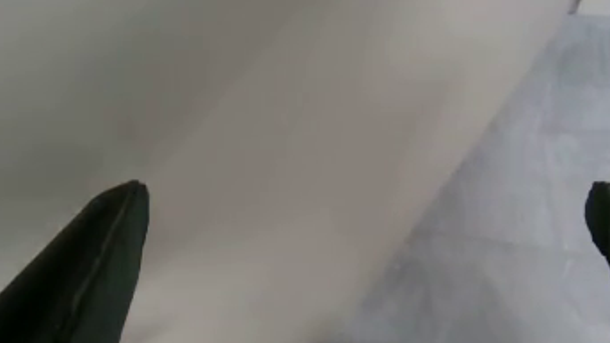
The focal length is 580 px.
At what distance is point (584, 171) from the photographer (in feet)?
2.057

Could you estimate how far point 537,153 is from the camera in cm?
64.5

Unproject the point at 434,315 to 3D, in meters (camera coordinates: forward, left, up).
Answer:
(0.645, -0.148, -0.165)

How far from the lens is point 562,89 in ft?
2.126

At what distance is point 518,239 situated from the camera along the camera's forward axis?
63.4cm

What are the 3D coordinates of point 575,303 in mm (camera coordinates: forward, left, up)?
(601, -291, -142)

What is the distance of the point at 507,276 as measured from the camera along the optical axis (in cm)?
62.9

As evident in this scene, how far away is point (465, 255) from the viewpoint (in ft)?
2.132

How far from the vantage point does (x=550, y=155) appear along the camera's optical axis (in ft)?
2.099

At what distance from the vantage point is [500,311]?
2.046ft

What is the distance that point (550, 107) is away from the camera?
25.53 inches
